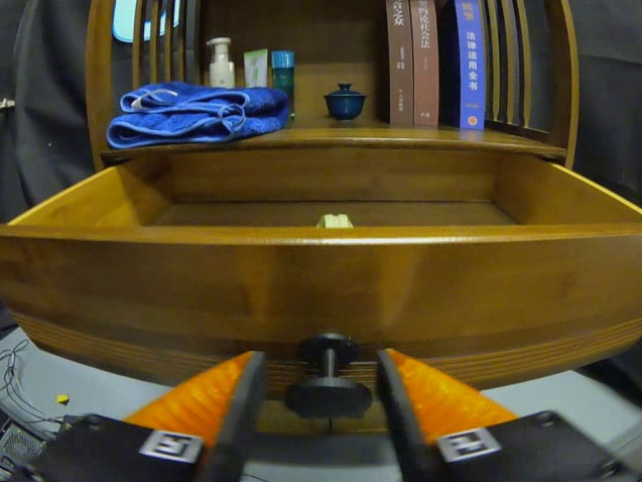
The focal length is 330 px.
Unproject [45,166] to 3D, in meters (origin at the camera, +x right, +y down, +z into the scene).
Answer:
(-1.029, -0.300, 0.878)

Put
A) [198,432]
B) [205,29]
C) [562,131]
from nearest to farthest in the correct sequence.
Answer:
[198,432] → [562,131] → [205,29]

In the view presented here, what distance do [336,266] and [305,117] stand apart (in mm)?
525

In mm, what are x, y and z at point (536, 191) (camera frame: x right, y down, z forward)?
(248, -63, 318)

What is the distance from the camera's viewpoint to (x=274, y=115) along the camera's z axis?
386 millimetres

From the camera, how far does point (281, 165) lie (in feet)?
1.359

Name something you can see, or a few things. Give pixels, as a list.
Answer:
- drawer knob [328, 387]

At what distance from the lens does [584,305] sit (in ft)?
0.438

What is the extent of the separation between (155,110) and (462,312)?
348 mm

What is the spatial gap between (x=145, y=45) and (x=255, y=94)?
0.254m

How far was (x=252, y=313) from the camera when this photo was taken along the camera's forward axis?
13.8cm

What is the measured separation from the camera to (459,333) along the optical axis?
0.141 metres

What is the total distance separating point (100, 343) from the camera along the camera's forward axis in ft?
0.518

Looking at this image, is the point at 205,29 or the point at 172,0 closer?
the point at 172,0

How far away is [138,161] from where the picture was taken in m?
0.352

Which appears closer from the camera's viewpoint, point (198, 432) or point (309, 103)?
point (198, 432)

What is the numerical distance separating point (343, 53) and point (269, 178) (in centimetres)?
35.4

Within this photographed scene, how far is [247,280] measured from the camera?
129 millimetres
